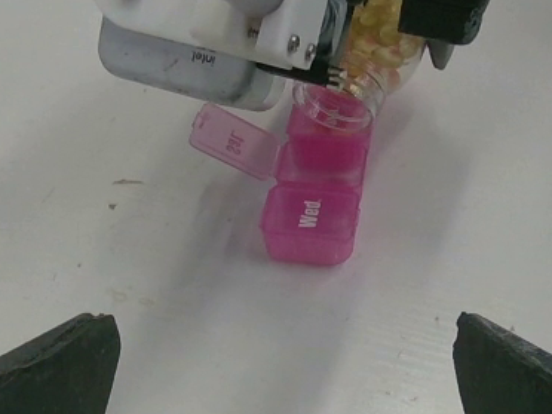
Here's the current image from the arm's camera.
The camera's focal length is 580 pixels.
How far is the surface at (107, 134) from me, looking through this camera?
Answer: 322 mm.
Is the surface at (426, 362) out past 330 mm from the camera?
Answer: No.
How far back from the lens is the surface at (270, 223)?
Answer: 243 mm.
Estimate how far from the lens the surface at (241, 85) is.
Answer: 129 mm.
